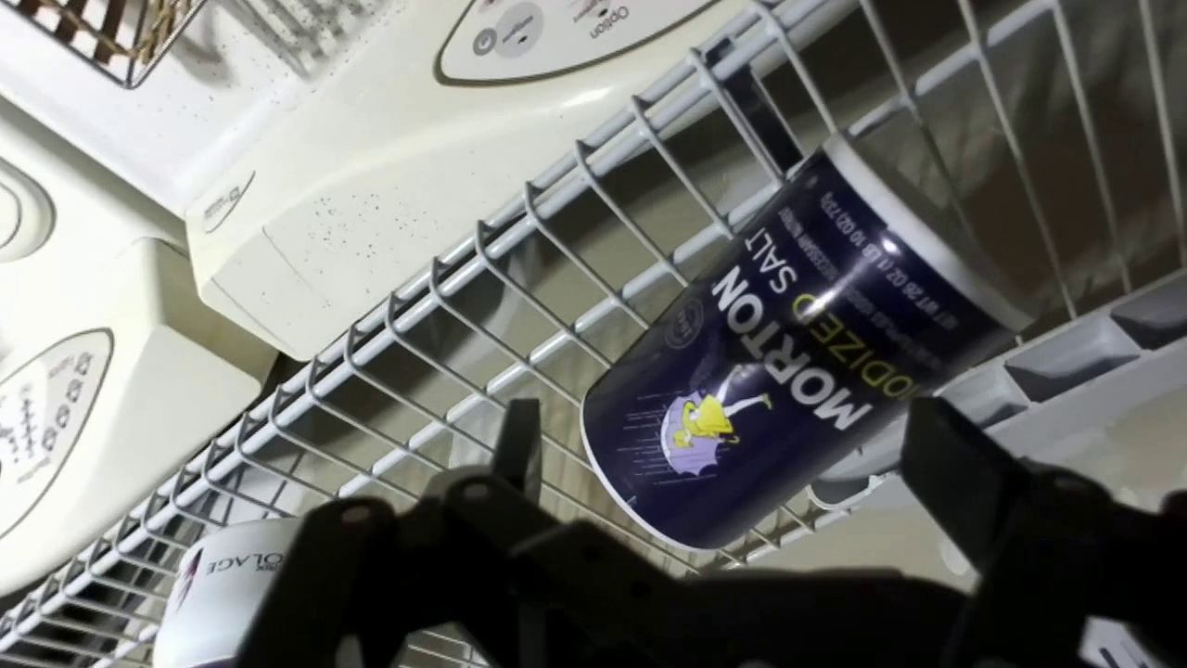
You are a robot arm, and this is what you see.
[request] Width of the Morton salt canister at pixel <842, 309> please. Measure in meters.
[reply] My estimate is 0.074 meters.
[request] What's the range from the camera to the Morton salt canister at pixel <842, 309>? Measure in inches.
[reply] Looks like 7.6 inches.
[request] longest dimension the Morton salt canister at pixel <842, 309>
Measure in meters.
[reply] I make the Morton salt canister at pixel <842, 309> about 0.134 meters.
